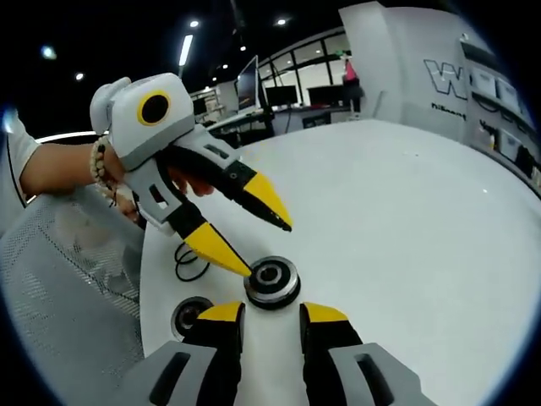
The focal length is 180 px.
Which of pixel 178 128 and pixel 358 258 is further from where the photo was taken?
pixel 358 258

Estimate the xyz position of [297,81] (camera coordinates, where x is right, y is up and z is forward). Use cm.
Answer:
(54.7, 299.5, 316.7)

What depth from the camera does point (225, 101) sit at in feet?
14.42

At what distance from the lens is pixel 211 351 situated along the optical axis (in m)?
0.06

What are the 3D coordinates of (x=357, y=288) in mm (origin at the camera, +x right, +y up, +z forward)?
(67, -57, 121)

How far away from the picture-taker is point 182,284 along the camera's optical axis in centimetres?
15.4

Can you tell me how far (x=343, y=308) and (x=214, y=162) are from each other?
0.15 meters

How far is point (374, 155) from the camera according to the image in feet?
1.13

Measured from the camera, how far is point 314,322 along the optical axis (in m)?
0.08

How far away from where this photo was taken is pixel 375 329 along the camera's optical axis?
0.294 feet

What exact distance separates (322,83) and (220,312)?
3842 mm

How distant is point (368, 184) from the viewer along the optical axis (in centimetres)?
24.2

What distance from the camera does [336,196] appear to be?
231 mm

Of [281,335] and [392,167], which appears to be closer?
[281,335]

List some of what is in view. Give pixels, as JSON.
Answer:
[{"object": "mesh chair", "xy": [59, 280]}]

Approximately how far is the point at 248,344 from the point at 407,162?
0.41 metres

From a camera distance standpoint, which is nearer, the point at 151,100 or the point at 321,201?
the point at 151,100

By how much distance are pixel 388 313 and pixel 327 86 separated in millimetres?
3377
